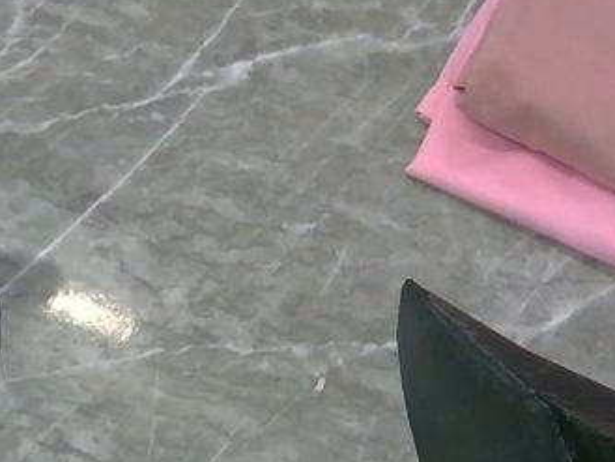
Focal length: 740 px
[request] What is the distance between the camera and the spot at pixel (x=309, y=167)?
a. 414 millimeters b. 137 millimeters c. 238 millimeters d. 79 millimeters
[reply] a
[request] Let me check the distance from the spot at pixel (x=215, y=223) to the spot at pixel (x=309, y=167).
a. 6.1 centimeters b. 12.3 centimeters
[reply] a
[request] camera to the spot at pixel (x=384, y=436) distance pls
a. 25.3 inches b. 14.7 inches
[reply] b
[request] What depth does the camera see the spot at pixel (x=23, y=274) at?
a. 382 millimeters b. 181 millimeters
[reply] a
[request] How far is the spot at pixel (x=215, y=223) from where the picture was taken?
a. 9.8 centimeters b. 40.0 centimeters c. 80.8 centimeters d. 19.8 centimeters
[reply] b
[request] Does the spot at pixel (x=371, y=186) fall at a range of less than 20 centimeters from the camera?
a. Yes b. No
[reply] b
